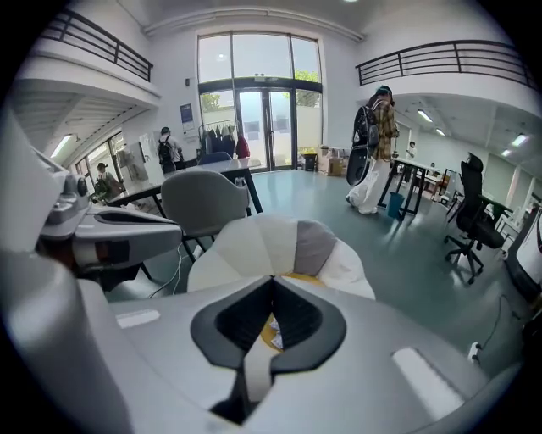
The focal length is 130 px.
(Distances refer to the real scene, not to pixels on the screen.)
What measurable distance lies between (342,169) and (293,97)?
96.87 inches

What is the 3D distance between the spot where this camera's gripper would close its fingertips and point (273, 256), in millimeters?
548

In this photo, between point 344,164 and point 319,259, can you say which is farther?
point 344,164

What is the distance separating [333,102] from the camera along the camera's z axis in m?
2.802

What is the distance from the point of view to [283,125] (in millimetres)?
3152

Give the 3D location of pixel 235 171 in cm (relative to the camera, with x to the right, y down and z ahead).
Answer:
(-21.7, -23.2, 67.2)

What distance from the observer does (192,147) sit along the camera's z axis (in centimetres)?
263.1

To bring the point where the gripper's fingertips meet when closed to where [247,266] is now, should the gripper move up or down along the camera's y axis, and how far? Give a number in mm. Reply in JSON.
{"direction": "down", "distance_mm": 194}

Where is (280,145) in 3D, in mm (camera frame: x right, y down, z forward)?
(192, -1963, 3418)

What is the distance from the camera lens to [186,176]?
1.225 ft

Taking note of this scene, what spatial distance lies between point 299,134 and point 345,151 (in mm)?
1451

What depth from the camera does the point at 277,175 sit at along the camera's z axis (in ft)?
10.983

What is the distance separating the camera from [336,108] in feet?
9.492

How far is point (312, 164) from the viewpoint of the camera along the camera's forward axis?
358.8cm

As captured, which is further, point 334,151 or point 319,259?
point 334,151

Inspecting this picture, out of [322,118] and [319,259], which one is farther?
[322,118]

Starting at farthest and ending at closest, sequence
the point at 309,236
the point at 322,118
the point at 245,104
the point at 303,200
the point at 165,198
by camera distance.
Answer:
the point at 322,118 → the point at 245,104 → the point at 303,200 → the point at 309,236 → the point at 165,198

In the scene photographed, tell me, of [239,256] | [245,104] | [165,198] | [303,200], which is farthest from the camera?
[245,104]

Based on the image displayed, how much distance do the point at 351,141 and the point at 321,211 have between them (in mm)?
3451

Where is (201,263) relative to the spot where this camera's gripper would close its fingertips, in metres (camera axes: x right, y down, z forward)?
(-0.285, 0.148, 0.350)

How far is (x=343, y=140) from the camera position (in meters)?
3.387

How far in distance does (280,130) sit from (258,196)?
7.549ft

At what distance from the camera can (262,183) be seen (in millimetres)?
2804

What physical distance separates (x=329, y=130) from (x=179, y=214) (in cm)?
420.3

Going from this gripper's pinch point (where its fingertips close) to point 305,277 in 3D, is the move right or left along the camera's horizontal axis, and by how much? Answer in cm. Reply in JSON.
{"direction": "right", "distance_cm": 17.2}

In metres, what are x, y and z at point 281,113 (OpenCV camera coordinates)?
(0.207, -2.763, 2.981)

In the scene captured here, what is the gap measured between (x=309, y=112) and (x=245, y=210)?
158.23 inches
